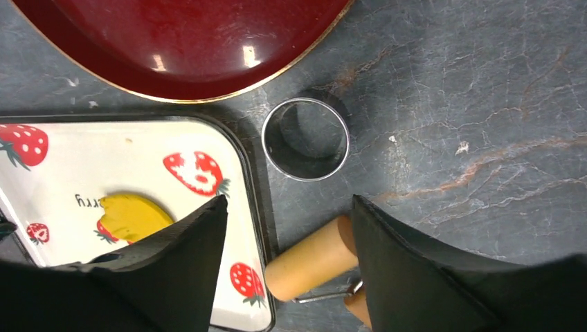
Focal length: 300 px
pixel x=345, y=297 observed depth = 302 mm.
camera range to pixel x=226, y=224 = 142 mm.
sensor-to-pixel x=344, y=234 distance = 244 mm.
pixel x=88, y=179 depth (from camera) = 319 mm.
pixel x=453, y=252 camera range = 78 mm.
line length pixel x=232, y=190 to pixel x=88, y=179 = 170 mm.
pixel x=232, y=190 z distance from camera = 277 mm.
